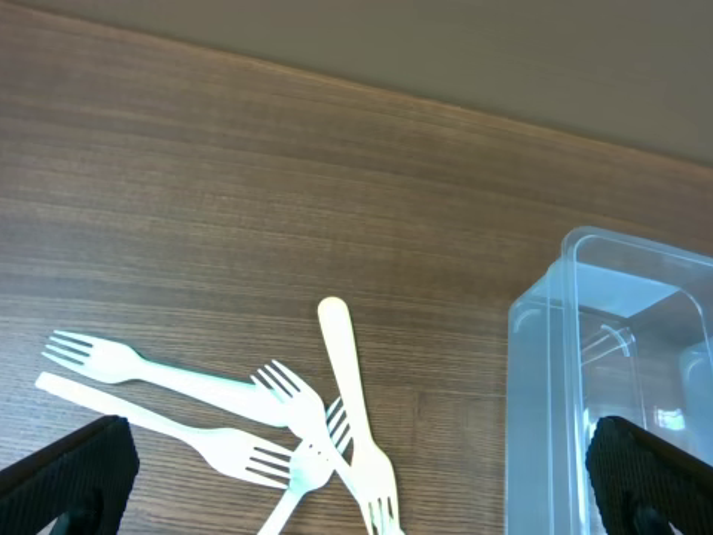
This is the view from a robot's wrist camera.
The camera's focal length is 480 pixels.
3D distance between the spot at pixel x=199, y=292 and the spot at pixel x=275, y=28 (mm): 241
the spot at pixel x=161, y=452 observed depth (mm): 294
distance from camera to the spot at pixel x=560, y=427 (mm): 265
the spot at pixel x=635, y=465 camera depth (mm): 79
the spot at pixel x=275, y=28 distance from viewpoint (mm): 419
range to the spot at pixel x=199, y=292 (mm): 343
